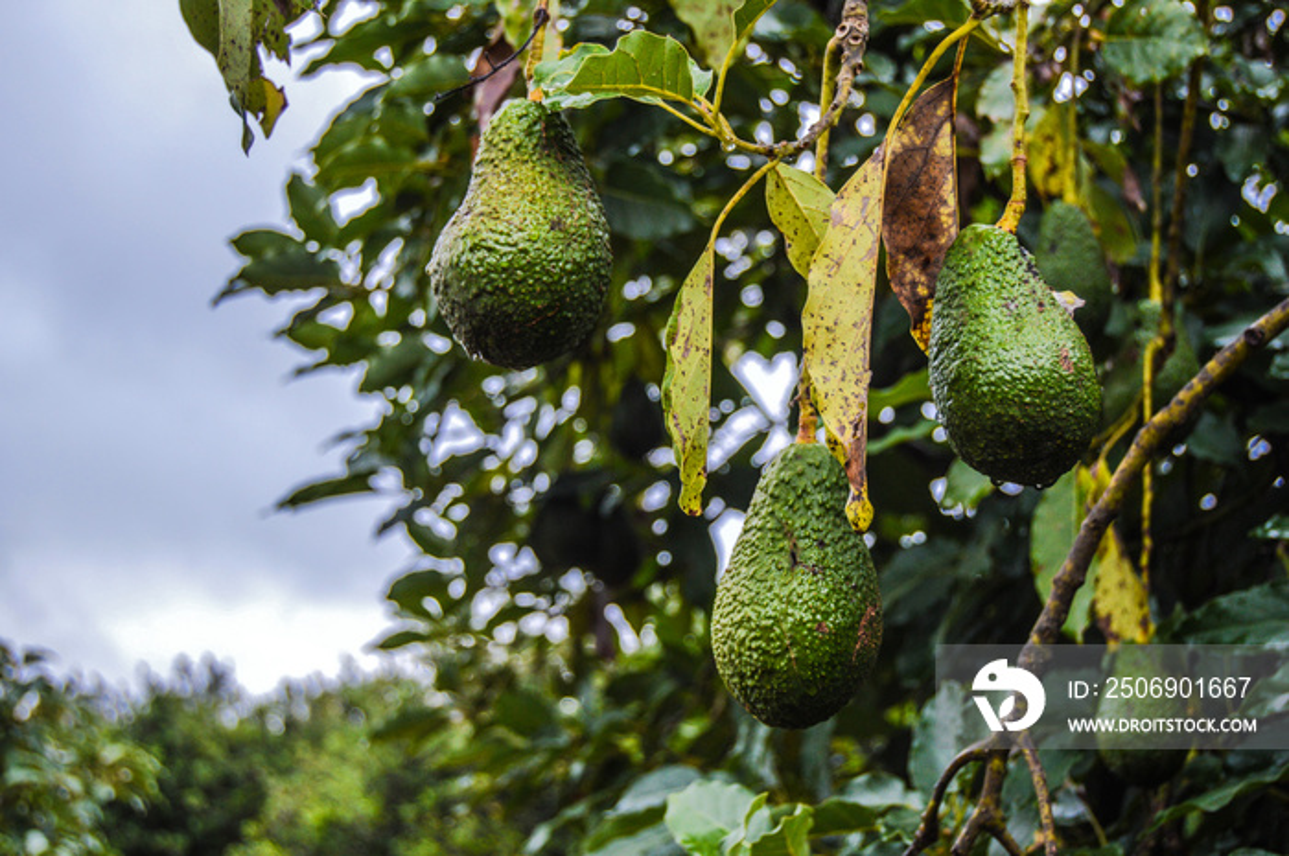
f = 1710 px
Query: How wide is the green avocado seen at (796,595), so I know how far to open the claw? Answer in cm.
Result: The green avocado seen at (796,595) is roughly 5.8 cm across.
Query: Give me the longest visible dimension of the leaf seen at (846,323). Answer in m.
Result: Lengthwise, the leaf seen at (846,323) comes in at around 0.132 m.
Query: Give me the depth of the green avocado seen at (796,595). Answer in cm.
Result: Relative to the camera, the green avocado seen at (796,595) sits at a depth of 59.8 cm.
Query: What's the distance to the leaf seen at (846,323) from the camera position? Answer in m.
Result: Measured from the camera, the leaf seen at (846,323) is 0.597 m away.
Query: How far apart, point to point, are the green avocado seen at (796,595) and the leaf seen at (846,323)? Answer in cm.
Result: The straight-line distance between the green avocado seen at (796,595) and the leaf seen at (846,323) is 9.7 cm.
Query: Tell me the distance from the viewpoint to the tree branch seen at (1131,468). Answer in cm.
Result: In camera coordinates, the tree branch seen at (1131,468) has a depth of 67.4 cm.
